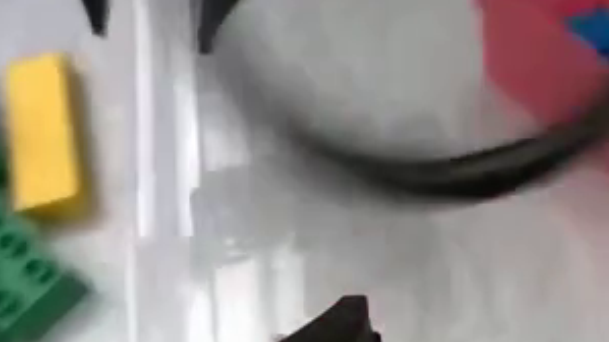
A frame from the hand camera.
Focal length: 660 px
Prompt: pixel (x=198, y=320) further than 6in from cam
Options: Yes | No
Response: Yes

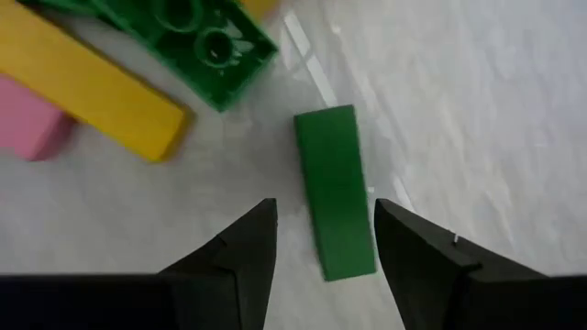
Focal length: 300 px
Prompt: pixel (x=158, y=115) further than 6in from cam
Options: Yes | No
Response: No

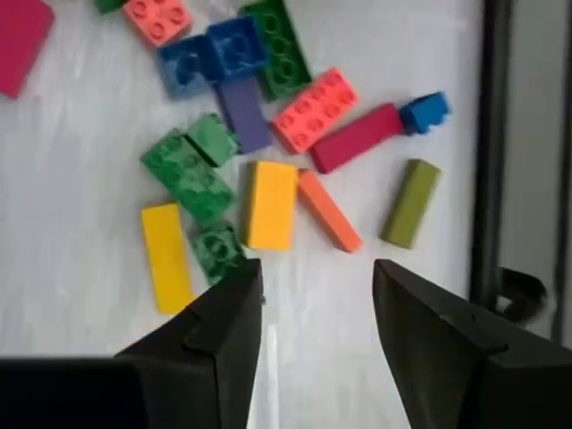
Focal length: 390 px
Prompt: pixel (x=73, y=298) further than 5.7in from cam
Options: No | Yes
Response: Yes

